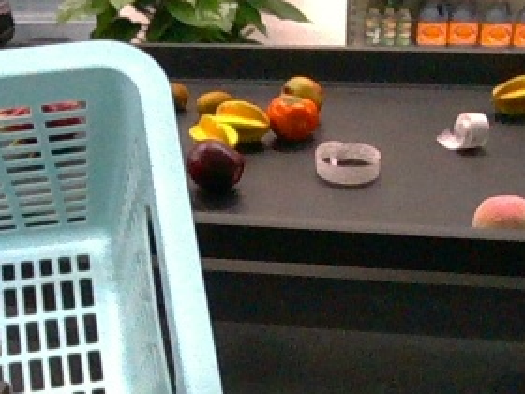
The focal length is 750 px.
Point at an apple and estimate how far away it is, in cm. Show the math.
Location: (212, 164)
Edges: (202, 188), (224, 144)
Apparent size = sqrt((224 - 202)^2 + (188 - 144)^2) = 49 px
True size: about 7.4 cm
Distance = focal length * true size / apparent size = 750 * 7.4 / 49 = 113.3 cm
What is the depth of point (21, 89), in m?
0.40
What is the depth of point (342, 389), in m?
0.73
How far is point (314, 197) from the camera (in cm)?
109.6
